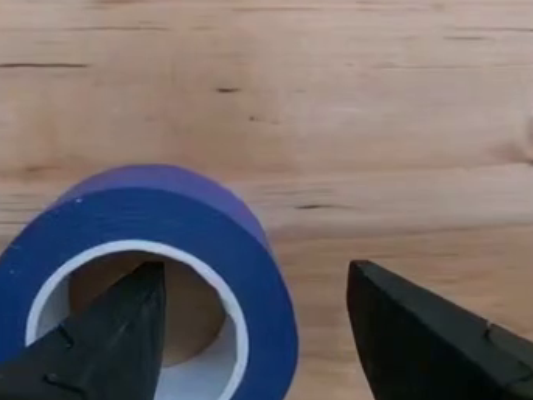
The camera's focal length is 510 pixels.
Sideways and up-down adjustment to point the claw at the blue tape roll at x=247, y=280 (cm)?
Answer: About 0.5 centimeters left and 0.6 centimeters up.
Guess how far the blue tape roll at x=247, y=280 is from the lens. In cm, please.
Answer: Somewhere near 9.7 centimeters.
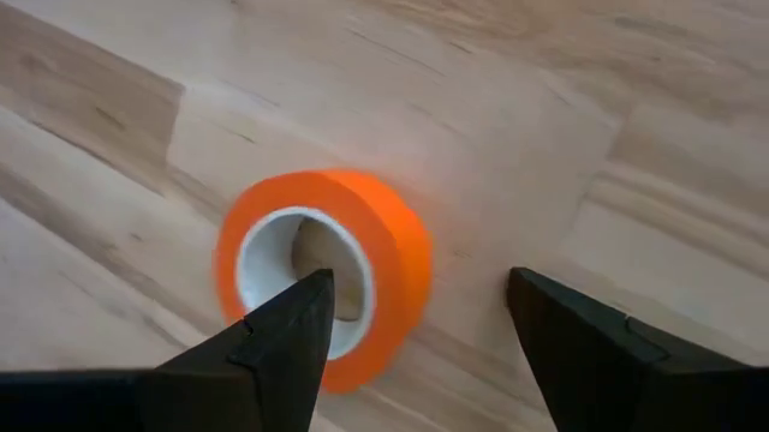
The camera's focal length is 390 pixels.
Guess how far the white core at x=267, y=267 is from the lens. In cm, please.
Answer: Somewhere near 12.9 centimeters.
